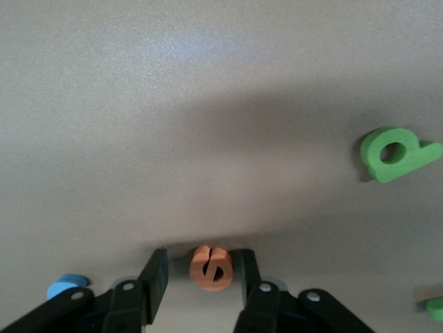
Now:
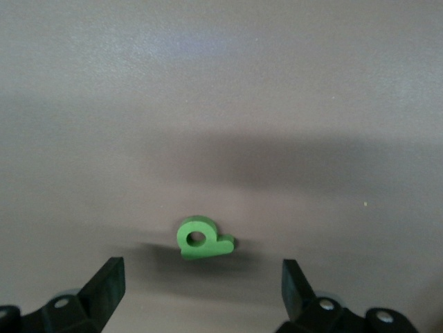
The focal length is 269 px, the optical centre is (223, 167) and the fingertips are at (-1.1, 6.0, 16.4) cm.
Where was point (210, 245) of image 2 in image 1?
[412, 155]
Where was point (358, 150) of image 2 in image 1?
out of view
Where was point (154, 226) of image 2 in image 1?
[325, 154]
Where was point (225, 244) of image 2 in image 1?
[432, 149]
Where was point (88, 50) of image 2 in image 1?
out of view
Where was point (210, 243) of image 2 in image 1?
[412, 152]
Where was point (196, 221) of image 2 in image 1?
[389, 130]
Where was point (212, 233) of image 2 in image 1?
[412, 139]
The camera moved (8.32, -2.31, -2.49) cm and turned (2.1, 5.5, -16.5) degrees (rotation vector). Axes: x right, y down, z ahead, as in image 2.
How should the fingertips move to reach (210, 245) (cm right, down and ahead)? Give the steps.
In image 1: (412, 155)
Lens distortion: small
With the camera's turn undone = (412, 155) rotated by (-2.1, -5.5, 16.5) degrees = (371, 213)
Shift in x = 371 - 210 = 161 px
Pixels from centre = 371 - 223 = 148 px
Depth = (focal length * move right - pixels from centre * move ahead) / shift = (269 * 8.32 - 148 * (-2.49)) / 161 = (2238.08 - (-368.52)) / 161 = 2606.6 / 161 = 16.2 cm
Right of the camera = (x - centre x) * depth / focal length = (210 - 223) * 16.2 / 269 = -0.8 cm
Down from the camera = (y - centre y) * depth / focal length = (245 - 167) * 16.2 / 269 = 4.7 cm
From the fingertips = (right, down, depth) - fingertips = (-0.8, 4.7, 16.2) - (-1.1, 6.0, 16.4) = (0.3, -1.3, -0.2) cm
If I closed now, would that point be between the fingertips? maybe
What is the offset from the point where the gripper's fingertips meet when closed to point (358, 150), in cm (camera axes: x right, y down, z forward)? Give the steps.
In image 1: out of view, so can't triangulate
Depth by eye ~ 15.1 cm
Right of the camera = (x - centre x) * depth / focal length = (358 - 223) * 15.1 / 269 = 7.6 cm
Down from the camera = (y - centre y) * depth / focal length = (150 - 167) * 15.1 / 269 = -1.0 cm
From the fingertips = (right, down, depth) - fingertips = (7.6, -1.0, 15.1) - (-1.1, 6.0, 16.4) = (8.7, -7.0, -1.3) cm
If I closed now, would that point be between the fingertips? no
